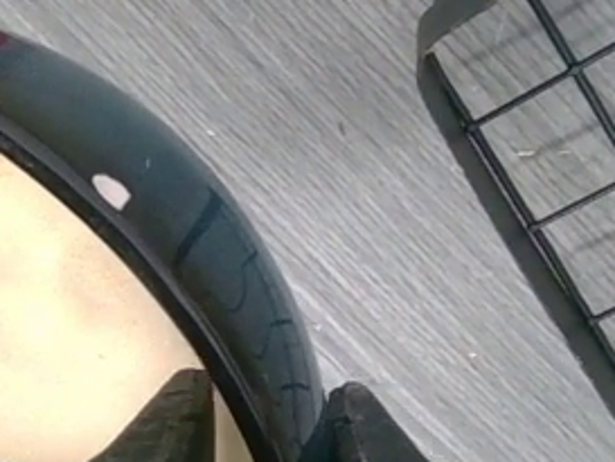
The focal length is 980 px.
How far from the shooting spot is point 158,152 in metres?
0.112

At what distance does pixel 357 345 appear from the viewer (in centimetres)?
33.8

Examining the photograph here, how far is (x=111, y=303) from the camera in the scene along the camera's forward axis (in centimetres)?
15.9

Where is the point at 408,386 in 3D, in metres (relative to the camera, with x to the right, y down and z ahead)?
(0.035, 0.055, 0.340)

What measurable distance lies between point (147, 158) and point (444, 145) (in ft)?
0.681

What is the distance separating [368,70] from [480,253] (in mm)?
70

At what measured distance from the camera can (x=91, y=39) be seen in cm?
30.9

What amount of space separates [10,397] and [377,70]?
0.170 meters

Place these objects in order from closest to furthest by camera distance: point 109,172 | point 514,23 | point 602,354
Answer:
point 109,172, point 514,23, point 602,354

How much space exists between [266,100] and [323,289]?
67 millimetres

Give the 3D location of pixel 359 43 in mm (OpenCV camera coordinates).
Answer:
(16, -56, 299)

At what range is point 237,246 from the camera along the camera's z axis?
116 millimetres

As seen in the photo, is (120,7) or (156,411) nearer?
(156,411)

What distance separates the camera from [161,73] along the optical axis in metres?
0.311

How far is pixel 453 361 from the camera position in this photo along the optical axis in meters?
0.334

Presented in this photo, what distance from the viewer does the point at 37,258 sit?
0.524ft

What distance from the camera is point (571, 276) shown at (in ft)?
1.043

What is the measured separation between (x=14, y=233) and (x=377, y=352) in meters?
0.198

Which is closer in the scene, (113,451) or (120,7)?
(113,451)

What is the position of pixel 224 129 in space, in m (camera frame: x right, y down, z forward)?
(-0.027, -0.032, 0.315)

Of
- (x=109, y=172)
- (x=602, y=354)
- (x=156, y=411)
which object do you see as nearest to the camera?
(x=109, y=172)

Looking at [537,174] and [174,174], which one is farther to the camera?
[537,174]

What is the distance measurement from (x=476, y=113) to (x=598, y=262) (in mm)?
63
